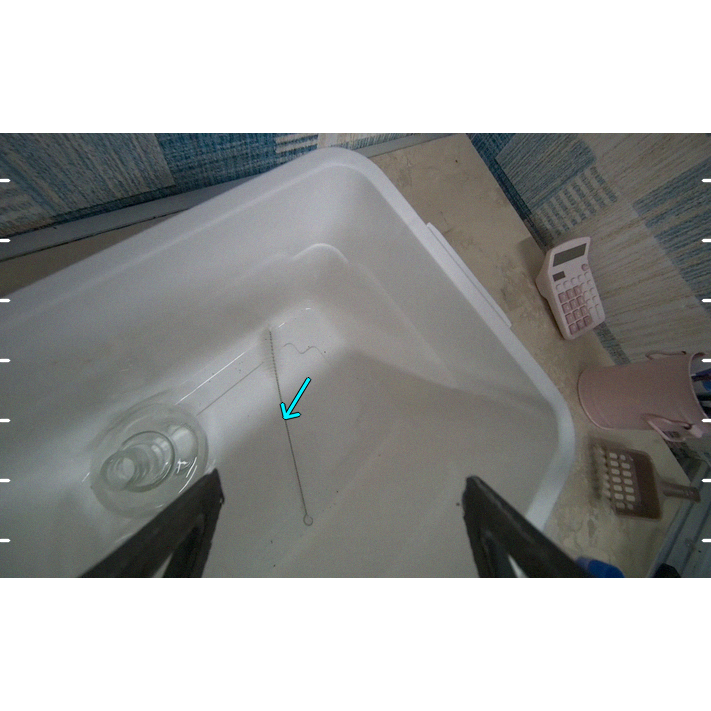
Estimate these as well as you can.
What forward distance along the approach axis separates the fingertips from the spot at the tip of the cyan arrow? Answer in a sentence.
Looking down the gripper's axis, the fingertips are behind the spot at the tip of the cyan arrow by 150 mm.
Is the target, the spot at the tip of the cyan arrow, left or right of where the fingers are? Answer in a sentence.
Measured against the claw, the spot at the tip of the cyan arrow lies left.
